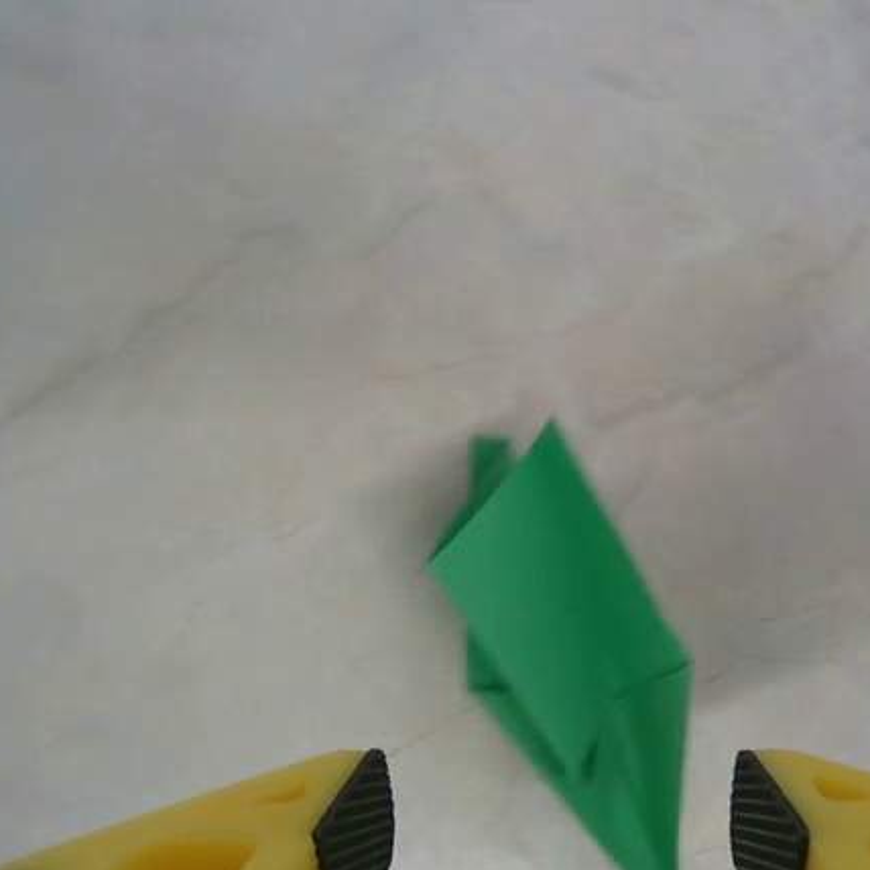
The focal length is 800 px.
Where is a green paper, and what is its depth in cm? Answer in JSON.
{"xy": [576, 661], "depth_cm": 28.8}
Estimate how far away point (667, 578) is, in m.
0.342
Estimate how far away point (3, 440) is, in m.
0.219
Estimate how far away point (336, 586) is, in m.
0.264
